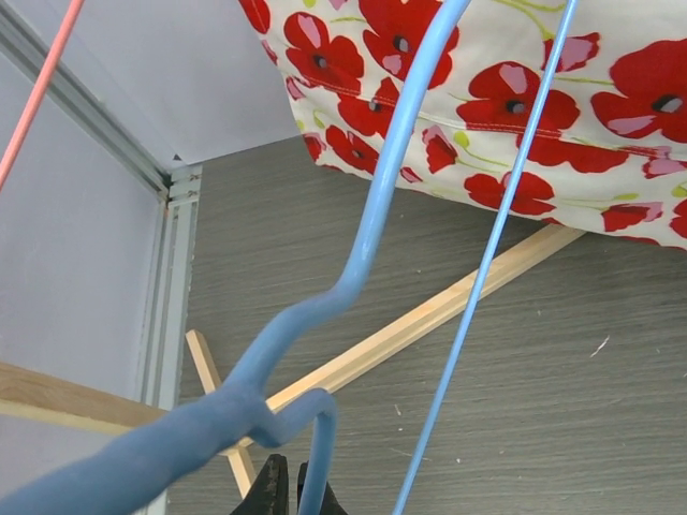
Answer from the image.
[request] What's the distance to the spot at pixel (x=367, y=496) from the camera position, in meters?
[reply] about 0.424 m
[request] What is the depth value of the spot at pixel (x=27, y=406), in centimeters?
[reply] about 17.1 cm
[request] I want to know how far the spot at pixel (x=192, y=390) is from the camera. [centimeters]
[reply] about 48.8 cm
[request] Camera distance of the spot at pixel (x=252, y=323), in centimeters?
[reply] about 48.0 cm
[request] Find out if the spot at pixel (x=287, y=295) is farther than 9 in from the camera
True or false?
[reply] true
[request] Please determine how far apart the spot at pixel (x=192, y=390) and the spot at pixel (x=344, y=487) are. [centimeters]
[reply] about 18.8 cm
